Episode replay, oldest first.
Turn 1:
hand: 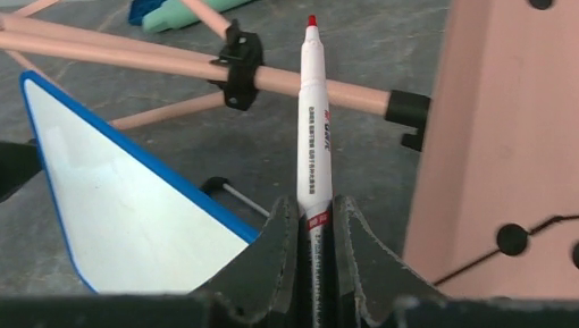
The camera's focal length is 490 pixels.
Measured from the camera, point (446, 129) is 12.0 in away.
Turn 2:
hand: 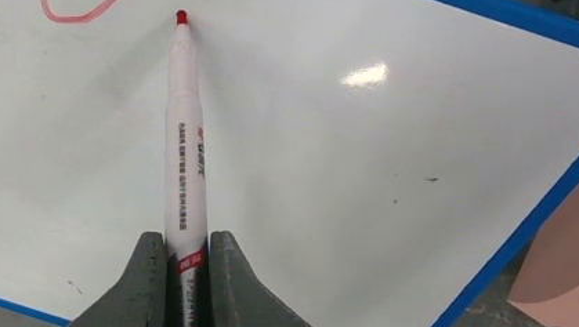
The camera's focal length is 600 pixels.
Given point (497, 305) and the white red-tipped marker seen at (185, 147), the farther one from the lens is point (497, 305).
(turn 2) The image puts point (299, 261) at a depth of 9.6 in.
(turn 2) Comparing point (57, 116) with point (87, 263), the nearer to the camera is point (57, 116).
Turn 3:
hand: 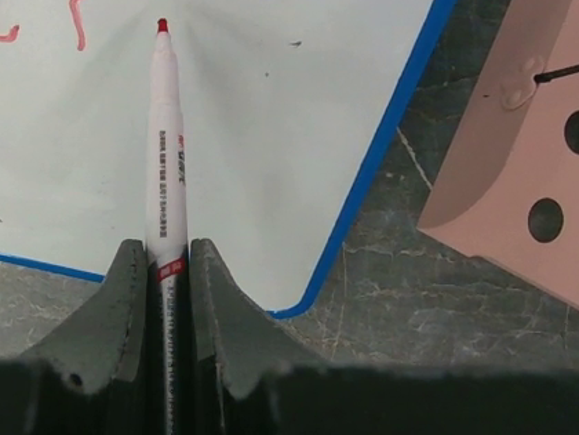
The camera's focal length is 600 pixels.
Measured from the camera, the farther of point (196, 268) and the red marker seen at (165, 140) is the red marker seen at (165, 140).
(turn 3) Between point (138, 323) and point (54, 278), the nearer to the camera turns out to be point (138, 323).
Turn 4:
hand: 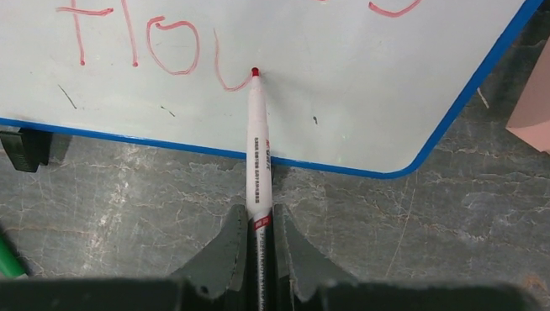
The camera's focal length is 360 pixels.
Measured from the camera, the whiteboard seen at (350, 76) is 7.2 in away.
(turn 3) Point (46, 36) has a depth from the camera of 7.7 in.
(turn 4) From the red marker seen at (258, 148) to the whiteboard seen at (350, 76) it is 2.5 in.
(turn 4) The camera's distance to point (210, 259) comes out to 3.5 in.
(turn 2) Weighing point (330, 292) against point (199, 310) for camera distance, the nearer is point (199, 310).
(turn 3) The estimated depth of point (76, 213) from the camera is 10.2 in.
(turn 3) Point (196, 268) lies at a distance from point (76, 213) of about 6.3 in.
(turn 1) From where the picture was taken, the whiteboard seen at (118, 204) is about 12.5 in away.
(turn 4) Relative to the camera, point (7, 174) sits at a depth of 9.6 in.
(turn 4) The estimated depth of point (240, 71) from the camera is 7.3 in.
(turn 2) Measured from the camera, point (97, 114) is 8.2 in away.
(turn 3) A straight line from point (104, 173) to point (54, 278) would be 3.7 in long.
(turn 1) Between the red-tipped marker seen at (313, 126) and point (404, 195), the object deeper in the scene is point (404, 195).
